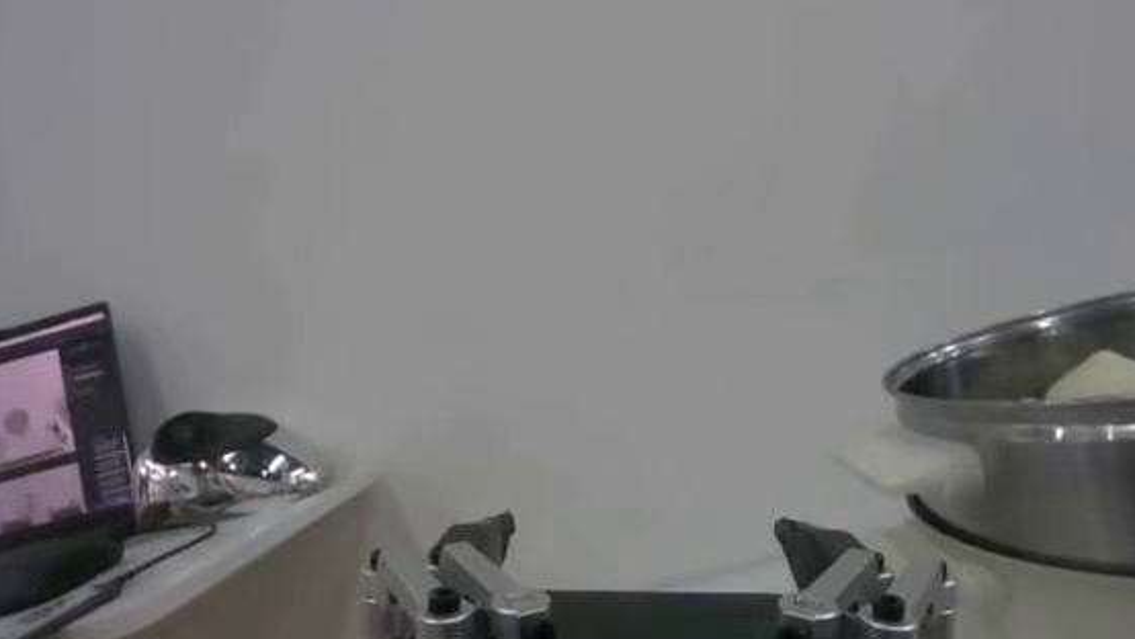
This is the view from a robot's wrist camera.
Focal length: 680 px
<question>Camera distance of the handle located at (902, 461)? Give it in millimetres. Answer in JSON.</question>
<answer>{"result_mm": 331}</answer>
<question>Looking at this picture, how long is the handle located at (902, 461)? Give it in millimetres. Answer in JSON.</question>
<answer>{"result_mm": 72}</answer>
